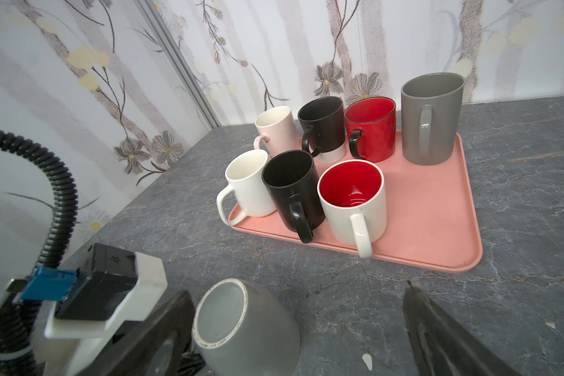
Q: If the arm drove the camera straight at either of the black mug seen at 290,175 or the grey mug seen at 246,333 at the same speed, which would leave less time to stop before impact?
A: The grey mug
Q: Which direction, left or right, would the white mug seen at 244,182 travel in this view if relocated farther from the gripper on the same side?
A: Left
